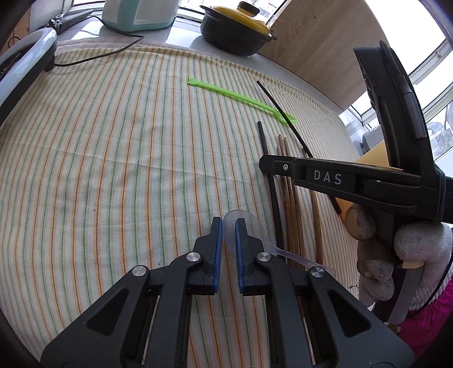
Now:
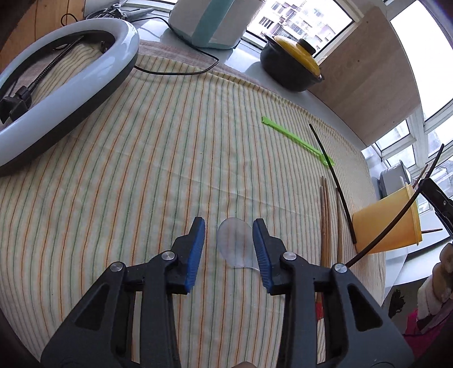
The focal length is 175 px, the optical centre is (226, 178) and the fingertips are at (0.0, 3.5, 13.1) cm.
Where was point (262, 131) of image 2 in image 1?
[185, 93]
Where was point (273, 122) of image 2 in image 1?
[204, 82]
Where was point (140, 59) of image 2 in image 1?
[62, 57]
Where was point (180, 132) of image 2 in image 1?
[82, 111]
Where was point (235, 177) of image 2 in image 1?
[137, 145]
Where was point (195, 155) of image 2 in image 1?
[93, 130]
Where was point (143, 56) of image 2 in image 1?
[66, 53]
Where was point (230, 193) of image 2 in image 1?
[129, 163]
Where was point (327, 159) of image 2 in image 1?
[285, 116]
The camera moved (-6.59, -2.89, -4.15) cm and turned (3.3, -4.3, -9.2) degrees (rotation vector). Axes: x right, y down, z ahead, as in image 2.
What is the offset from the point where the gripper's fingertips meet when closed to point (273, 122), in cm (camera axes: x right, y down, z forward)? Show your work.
Same point in image 1: (204, 82)
Lens distortion: too large to triangulate
Estimated depth ≈ 25.2 cm
Right of the camera ≈ 7.2 cm
Down from the camera ≈ -8.6 cm
Offset = (right, down, depth) − fingertips = (7.2, -8.6, 25.2) − (0.0, 3.5, 13.1) = (7.2, -12.1, 12.1) cm
Between the fingers? no
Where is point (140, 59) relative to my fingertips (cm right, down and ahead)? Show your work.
Same point in image 1: (62, 57)
Lens distortion: too large to triangulate
Estimated depth ≈ 16.7 cm
Right of the camera ≈ -11.3 cm
Down from the camera ≈ -15.5 cm
Offset = (right, down, depth) − fingertips = (-11.3, -15.5, 16.7) − (0.0, 3.5, 13.1) = (-11.3, -19.0, 3.6) cm
Between the fingers? no
